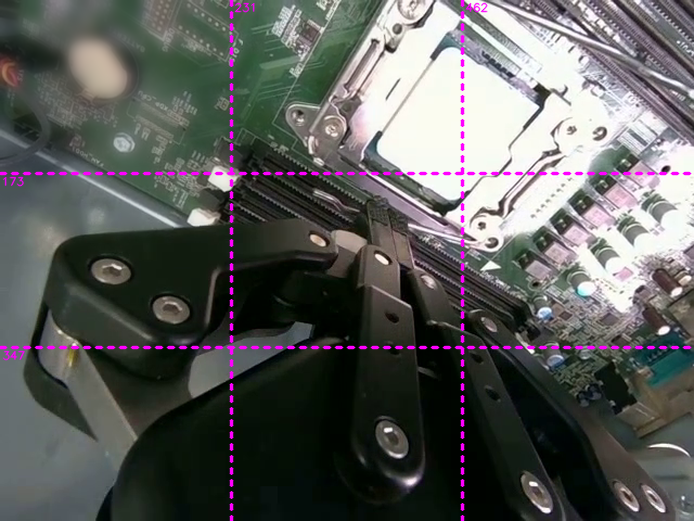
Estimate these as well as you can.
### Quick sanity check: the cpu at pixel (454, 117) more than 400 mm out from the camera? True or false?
False

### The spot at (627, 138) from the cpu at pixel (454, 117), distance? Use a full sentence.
As the crow flies, the spot at (627, 138) to the cpu at pixel (454, 117) is 66 mm.

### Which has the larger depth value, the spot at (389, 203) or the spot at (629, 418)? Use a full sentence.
Of the spot at (389, 203) and the spot at (629, 418), the more remote from the camera is the spot at (629, 418).

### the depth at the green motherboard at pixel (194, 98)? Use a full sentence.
The green motherboard at pixel (194, 98) appears at a camera distance of 156 mm.

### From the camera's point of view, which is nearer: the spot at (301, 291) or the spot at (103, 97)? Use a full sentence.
In the depth comparison of the spot at (301, 291) and the spot at (103, 97), the closer one is the spot at (301, 291).

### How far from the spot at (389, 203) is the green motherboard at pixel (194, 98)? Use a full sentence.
In the real scene, the green motherboard at pixel (194, 98) and the spot at (389, 203) are separated by 83 mm, point to point.

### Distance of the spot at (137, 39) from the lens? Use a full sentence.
Relative to the camera, the spot at (137, 39) sits at a depth of 146 mm.

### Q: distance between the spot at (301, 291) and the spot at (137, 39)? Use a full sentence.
The segment joining the spot at (301, 291) and the spot at (137, 39) has a length of 110 mm.

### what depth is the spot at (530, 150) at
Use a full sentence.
The photo places the spot at (530, 150) at a depth of 153 mm.

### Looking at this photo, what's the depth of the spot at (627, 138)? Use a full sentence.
In this image, the depth of the spot at (627, 138) is roughly 155 mm.

